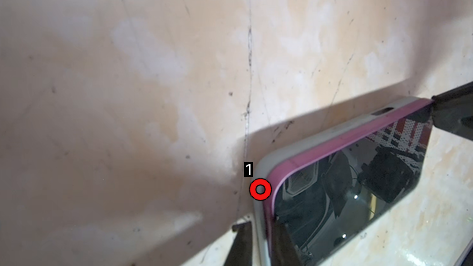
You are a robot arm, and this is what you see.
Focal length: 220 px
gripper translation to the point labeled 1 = 0.0cm to the right / 1.7cm up / 1.0cm forward.
